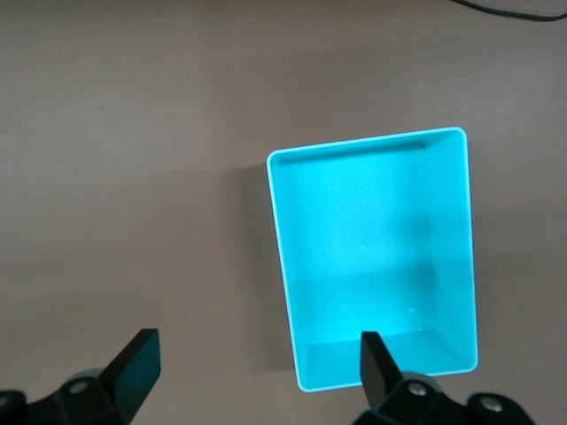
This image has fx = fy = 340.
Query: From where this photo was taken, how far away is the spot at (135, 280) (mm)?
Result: The spot at (135, 280) sits 533 millimetres from the camera.
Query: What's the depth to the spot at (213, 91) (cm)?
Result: The camera sees the spot at (213, 91) at a depth of 49.6 centimetres.
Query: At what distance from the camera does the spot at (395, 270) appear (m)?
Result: The spot at (395, 270) lies at roughly 0.527 metres from the camera.
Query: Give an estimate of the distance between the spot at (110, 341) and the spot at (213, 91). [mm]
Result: The estimated distance from the spot at (213, 91) to the spot at (110, 341) is 425 millimetres.
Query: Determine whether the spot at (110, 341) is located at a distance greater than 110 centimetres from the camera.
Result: No.
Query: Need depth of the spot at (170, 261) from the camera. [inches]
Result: In camera coordinates, the spot at (170, 261) has a depth of 20.8 inches.
